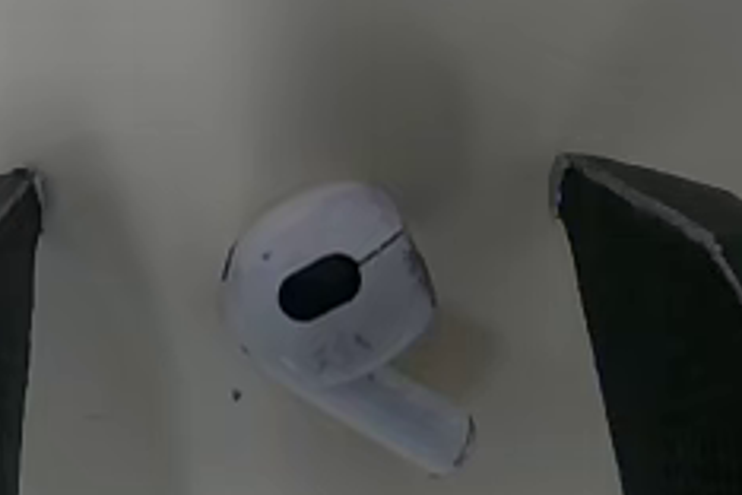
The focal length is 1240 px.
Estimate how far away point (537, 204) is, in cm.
10.2
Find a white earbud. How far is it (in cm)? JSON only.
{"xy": [331, 287], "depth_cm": 9.9}
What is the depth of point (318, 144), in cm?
10.0
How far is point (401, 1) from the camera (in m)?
0.097
